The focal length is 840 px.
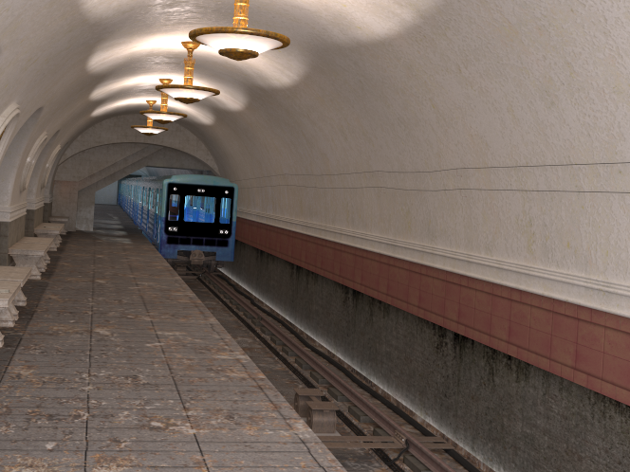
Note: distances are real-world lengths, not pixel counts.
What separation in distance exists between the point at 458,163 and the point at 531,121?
6.17ft

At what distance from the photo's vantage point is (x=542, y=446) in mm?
8214

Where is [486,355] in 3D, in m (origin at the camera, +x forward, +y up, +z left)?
(9.38, -1.29, -1.85)

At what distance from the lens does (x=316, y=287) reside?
53.5ft

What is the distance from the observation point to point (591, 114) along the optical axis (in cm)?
679

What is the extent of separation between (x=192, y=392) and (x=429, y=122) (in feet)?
14.3

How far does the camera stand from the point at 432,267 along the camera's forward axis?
1064 centimetres

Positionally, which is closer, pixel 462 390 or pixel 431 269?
pixel 462 390

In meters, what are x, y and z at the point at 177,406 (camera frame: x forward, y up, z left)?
(6.82, -1.37, 1.11)

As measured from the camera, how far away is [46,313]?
35.6 feet

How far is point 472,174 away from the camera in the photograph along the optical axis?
9272mm

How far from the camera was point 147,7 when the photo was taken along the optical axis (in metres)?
9.67

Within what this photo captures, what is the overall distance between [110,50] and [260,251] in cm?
1035

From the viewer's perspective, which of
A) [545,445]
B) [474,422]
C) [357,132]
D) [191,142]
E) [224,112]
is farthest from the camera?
[191,142]

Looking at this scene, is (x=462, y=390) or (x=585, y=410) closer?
(x=585, y=410)

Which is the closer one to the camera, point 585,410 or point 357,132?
point 585,410

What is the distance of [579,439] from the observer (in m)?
7.63

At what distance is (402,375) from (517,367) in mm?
3190

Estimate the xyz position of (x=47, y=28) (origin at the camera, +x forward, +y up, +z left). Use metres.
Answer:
(7.98, 2.02, 2.61)

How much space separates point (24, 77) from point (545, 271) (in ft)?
19.3

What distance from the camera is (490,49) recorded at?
7.55m

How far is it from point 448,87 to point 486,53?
118 cm

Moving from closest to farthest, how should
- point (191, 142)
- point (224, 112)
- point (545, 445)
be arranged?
1. point (545, 445)
2. point (224, 112)
3. point (191, 142)
